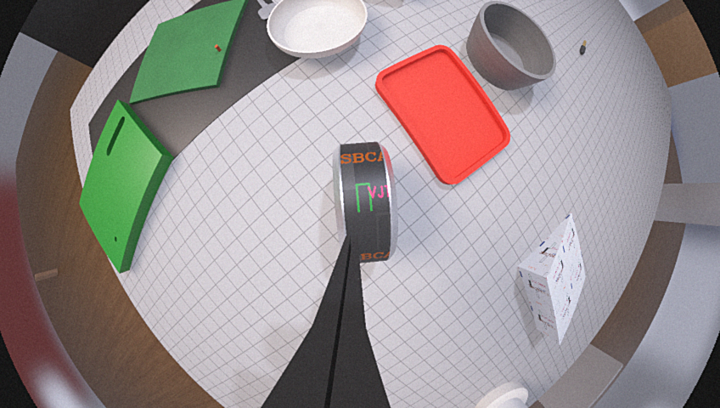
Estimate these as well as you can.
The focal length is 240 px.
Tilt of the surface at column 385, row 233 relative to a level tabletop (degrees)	24
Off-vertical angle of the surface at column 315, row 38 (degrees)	90
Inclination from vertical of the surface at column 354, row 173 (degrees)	66
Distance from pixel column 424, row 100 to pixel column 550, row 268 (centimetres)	21.0
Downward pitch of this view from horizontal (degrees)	88
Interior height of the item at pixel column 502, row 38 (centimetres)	5.0
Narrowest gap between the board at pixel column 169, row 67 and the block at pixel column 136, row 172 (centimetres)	0.5
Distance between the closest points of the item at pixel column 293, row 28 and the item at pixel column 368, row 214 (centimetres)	9.4
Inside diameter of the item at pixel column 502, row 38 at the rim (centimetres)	9.3
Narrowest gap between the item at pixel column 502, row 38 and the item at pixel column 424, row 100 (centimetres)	1.5
